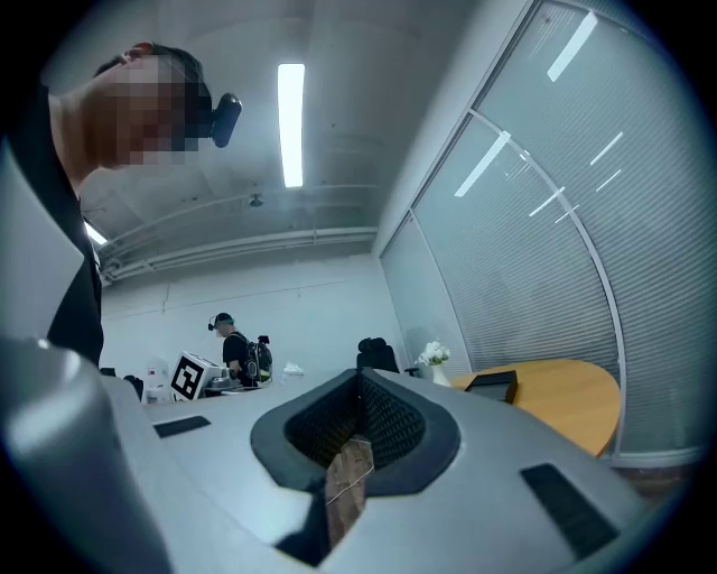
<question>Estimate the depth separation of the spot at pixel column 356, row 271 relative to the spot at pixel column 445, row 348. In meters, please.</question>
<answer>About 2.06 m.</answer>
<question>Which one is closer up, the spot at pixel column 434, row 154 or the spot at pixel column 324, row 137?</question>
<answer>The spot at pixel column 434, row 154.</answer>
<question>Report the depth value at the spot at pixel column 415, row 309. In meters, please.</question>
<answer>About 1.98 m.</answer>
<question>Tell me the distance from the viewpoint to the spot at pixel column 398, row 177. In meters, please.</question>
<answer>About 1.86 m.</answer>
<question>If you stretched a string from the spot at pixel column 398, row 177 straight to the spot at pixel column 356, row 271, how long would it be, in meters?</question>
<answer>About 1.58 m.</answer>
<question>Depth to the spot at pixel column 430, row 271, please. In meters, please.</question>
<answer>About 1.64 m.</answer>
